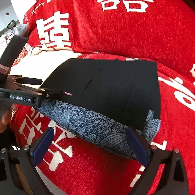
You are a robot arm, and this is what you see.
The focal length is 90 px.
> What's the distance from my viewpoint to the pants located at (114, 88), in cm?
The depth is 15.4 cm.
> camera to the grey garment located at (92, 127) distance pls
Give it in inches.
About 4.9 in from the camera.
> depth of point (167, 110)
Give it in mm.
I'd estimate 181 mm.
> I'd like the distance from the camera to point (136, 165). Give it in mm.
That's 121 mm.
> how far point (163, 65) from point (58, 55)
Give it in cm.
They're about 54.1 cm apart.
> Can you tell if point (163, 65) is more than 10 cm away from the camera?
Yes.
